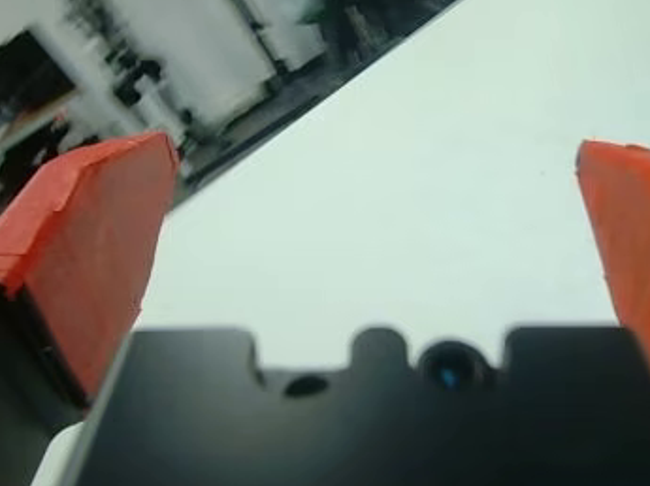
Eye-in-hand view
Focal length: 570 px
The z-distance from the camera to the point at (44, 68) is 273 cm.
Of the point at (287, 185) and the point at (274, 326), the more remote from the camera is the point at (287, 185).
The vector from the point at (63, 55) to the point at (502, 112) has a length of 278 cm.
In camera coordinates, the point at (502, 255) has a depth of 29 cm.
Measured from the camera, the point at (502, 112) is 41 cm away.
The point at (63, 55) appears at a camera distance of 271 cm.
The camera is separated from the point at (543, 294) by 26 cm.
